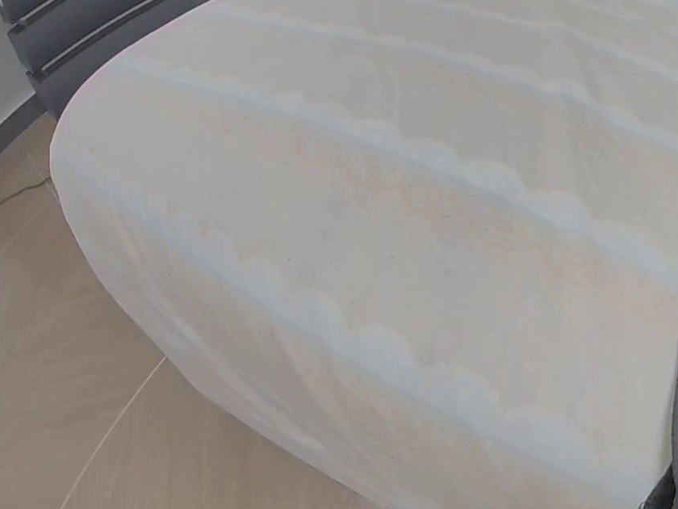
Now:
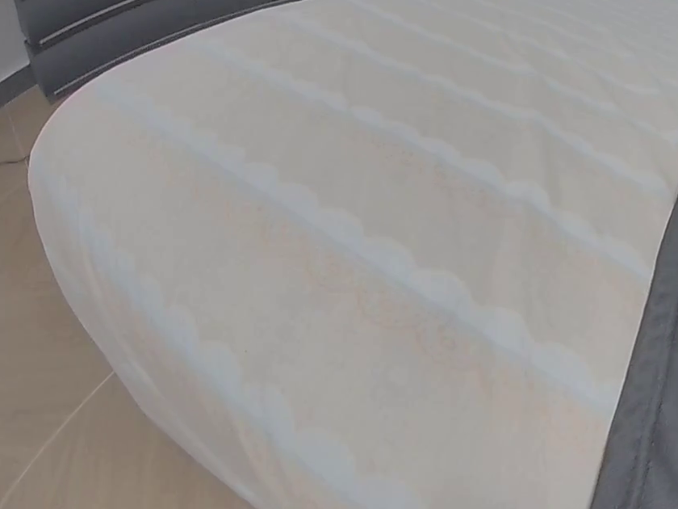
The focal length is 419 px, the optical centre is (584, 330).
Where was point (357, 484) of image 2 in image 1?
[418, 377]
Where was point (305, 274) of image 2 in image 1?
[346, 179]
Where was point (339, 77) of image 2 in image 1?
[355, 14]
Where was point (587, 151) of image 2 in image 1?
[619, 54]
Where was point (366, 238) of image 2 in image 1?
[406, 140]
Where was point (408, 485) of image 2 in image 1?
[474, 371]
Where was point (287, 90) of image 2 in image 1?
[305, 31]
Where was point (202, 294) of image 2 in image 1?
[239, 215]
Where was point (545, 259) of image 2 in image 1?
[594, 146]
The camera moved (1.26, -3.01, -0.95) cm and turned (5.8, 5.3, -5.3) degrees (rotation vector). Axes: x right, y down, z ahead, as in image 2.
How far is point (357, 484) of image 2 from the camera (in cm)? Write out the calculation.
In image 1: (418, 377)
Lens distortion: too large to triangulate
Estimated depth ≈ 12.5 cm
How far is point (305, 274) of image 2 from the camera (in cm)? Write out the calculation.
In image 1: (346, 179)
Lens distortion: too large to triangulate
Estimated depth ≈ 14.9 cm
